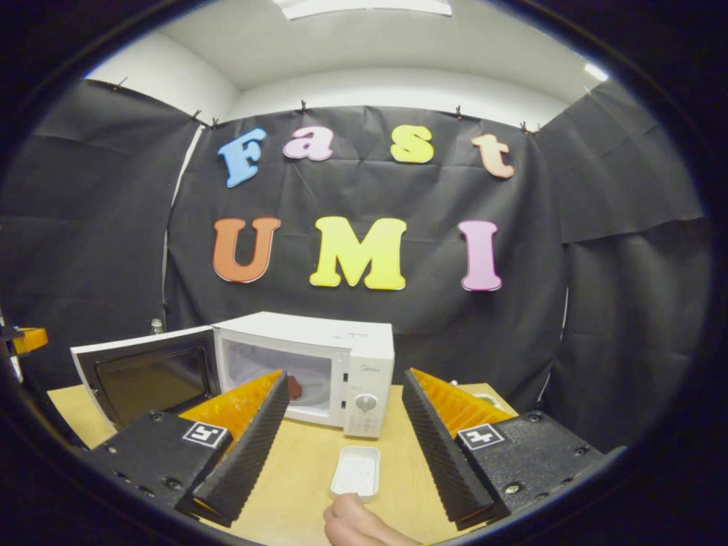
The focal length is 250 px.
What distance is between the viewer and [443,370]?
83.8cm

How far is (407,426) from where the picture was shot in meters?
0.48

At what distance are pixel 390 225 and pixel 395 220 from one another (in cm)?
3.1

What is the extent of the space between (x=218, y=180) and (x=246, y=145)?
0.27 m

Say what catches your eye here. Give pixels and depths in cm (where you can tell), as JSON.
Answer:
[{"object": "food", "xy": [294, 388]}, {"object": "small white dish", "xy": [356, 472]}, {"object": "microwave", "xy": [337, 356], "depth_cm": 44.8}]

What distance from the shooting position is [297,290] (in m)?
0.90

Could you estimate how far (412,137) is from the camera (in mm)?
949

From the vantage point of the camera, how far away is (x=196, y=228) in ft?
2.88

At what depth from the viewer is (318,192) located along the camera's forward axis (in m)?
0.95

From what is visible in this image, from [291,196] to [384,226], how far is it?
41.8 cm

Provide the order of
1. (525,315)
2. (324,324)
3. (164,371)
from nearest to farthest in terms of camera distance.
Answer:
(164,371)
(324,324)
(525,315)

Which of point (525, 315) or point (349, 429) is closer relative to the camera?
point (349, 429)

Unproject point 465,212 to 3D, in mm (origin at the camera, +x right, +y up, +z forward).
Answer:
(415, 274, 890)

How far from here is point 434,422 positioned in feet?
0.28

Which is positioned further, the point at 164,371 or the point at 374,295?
the point at 374,295

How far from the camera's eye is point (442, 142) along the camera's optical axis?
0.94 m

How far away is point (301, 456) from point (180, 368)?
0.34 m

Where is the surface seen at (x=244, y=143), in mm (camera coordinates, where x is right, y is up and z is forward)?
(-592, 767, 968)
